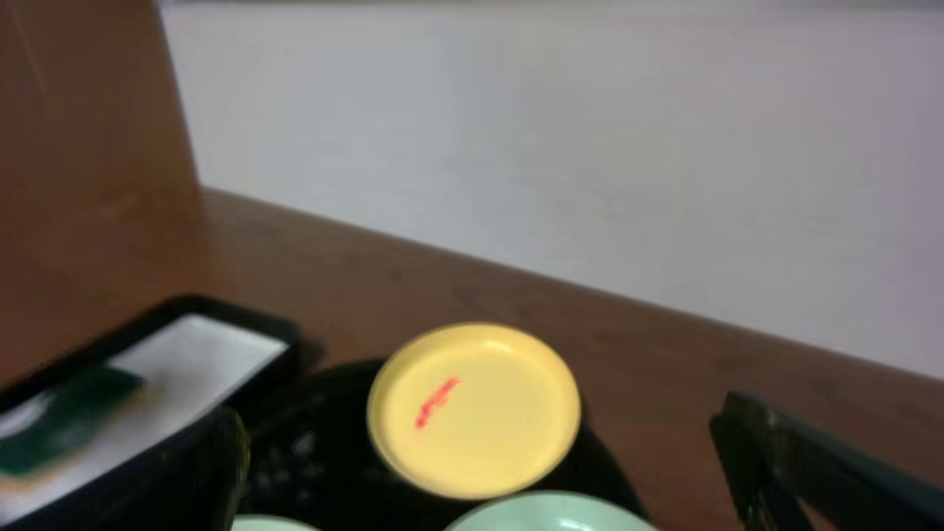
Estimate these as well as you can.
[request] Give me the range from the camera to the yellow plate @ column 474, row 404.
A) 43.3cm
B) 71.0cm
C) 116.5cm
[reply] A) 43.3cm
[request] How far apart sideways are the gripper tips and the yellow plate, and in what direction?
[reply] right by 0.4cm
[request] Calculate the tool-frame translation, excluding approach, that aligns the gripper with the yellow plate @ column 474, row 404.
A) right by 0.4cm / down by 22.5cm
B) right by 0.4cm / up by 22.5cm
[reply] A) right by 0.4cm / down by 22.5cm
